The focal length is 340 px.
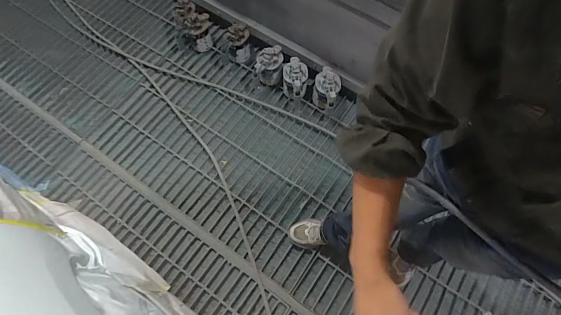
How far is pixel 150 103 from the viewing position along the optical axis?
158.0 centimetres

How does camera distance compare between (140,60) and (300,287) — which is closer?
(300,287)

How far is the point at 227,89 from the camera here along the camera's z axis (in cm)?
161.1

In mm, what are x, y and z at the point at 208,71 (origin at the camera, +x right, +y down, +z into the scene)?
(-359, -429, 1667)

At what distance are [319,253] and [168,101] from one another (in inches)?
38.11

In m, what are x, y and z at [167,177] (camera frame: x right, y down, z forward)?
(-0.481, 0.085, 1.436)

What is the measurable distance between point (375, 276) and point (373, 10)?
974 millimetres

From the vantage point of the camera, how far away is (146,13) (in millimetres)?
1812

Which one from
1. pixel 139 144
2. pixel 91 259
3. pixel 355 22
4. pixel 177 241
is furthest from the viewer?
pixel 139 144

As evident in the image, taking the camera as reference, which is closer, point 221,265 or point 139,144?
point 221,265

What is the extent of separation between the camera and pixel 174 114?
155.5cm

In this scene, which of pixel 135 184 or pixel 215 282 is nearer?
pixel 215 282

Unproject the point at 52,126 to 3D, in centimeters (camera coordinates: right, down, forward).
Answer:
(-104.9, -14.3, 154.6)

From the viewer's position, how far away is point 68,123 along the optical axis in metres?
1.575

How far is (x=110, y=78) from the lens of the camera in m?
1.636

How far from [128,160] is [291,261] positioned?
82.8 cm

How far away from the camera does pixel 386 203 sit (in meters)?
0.420

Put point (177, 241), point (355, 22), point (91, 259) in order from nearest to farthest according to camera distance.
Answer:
point (91, 259)
point (355, 22)
point (177, 241)

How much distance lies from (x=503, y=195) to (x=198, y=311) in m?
1.117

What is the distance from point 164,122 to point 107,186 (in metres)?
0.366

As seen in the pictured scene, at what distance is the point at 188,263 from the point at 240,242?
0.711 feet

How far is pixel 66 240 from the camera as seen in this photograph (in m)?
1.020

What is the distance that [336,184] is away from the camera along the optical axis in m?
1.454
